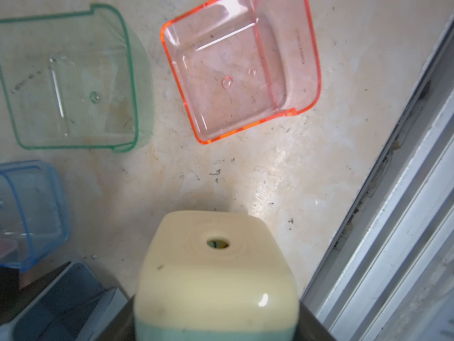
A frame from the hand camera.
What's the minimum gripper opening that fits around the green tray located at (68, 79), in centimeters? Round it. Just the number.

8

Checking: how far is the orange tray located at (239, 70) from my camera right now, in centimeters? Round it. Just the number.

11

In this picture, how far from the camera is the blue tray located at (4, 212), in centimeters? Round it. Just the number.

12

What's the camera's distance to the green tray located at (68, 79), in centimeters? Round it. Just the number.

11

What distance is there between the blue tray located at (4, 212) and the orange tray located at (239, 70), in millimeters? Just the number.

167

